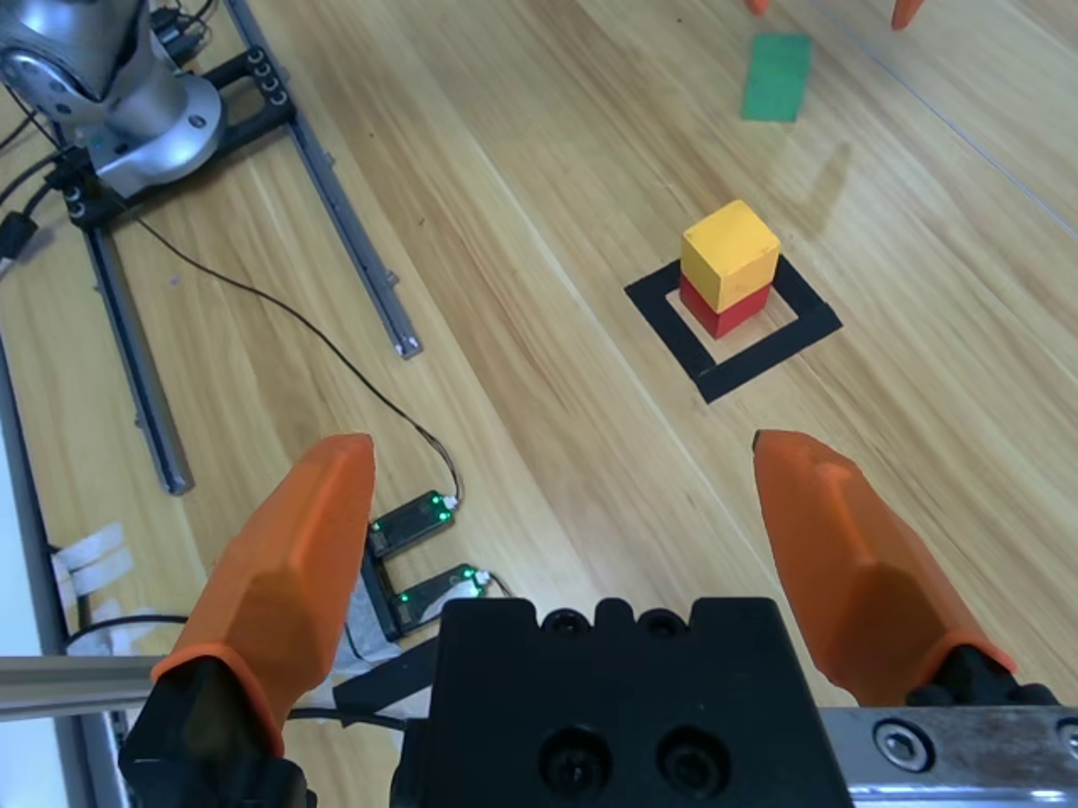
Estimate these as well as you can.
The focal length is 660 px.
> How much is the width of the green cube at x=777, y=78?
Around 1.5 inches.
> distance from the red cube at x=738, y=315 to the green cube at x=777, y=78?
Around 6.9 inches.
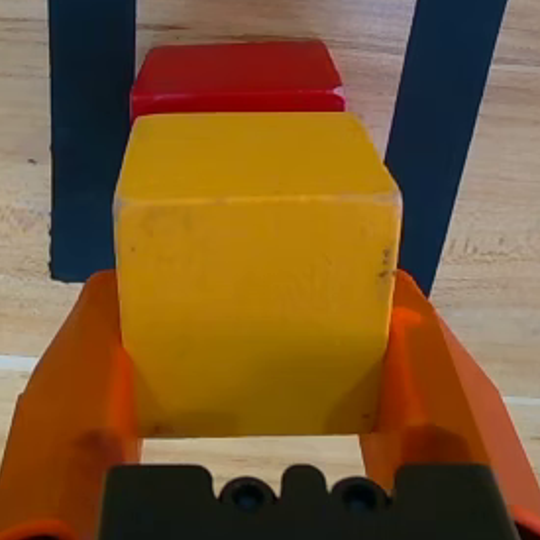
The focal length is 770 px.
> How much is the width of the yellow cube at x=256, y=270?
Around 1.5 inches.
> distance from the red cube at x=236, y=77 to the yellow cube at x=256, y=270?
Around 2.2 inches.
